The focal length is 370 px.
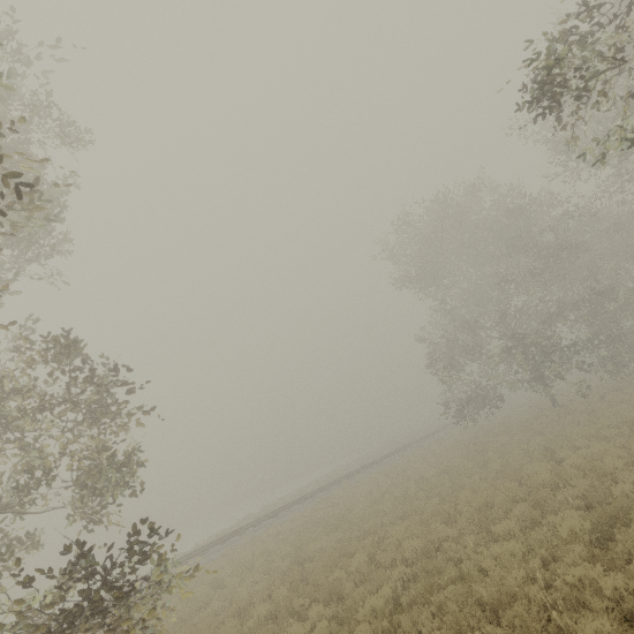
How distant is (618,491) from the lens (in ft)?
27.0

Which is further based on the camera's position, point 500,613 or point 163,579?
point 163,579

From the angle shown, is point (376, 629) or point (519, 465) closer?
point (376, 629)

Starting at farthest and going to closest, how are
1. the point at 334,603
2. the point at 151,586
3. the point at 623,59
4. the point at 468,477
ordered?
1. the point at 468,477
2. the point at 334,603
3. the point at 151,586
4. the point at 623,59

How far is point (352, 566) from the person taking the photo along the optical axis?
10197 mm

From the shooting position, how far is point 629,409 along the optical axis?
50.8 ft

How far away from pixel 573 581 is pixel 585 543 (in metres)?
1.72

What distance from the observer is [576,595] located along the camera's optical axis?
571 cm

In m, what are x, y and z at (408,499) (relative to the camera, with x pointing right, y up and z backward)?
(3.98, -7.90, -15.67)

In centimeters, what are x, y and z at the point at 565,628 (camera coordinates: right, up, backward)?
(368, -462, -527)

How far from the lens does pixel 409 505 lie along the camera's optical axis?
14.0 meters

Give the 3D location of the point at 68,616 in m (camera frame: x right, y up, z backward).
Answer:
(-4.13, -4.99, -6.13)

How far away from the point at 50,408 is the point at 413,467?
19.6m

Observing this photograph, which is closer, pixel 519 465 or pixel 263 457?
pixel 519 465

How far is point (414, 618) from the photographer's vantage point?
267 inches

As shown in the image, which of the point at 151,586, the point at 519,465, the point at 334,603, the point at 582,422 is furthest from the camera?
the point at 582,422

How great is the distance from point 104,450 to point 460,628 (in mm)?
8394

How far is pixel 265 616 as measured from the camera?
1026 centimetres

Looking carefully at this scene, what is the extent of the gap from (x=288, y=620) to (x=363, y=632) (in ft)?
11.8

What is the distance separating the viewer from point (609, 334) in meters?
22.2

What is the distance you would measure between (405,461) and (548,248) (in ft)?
59.4

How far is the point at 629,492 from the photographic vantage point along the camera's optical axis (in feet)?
26.9
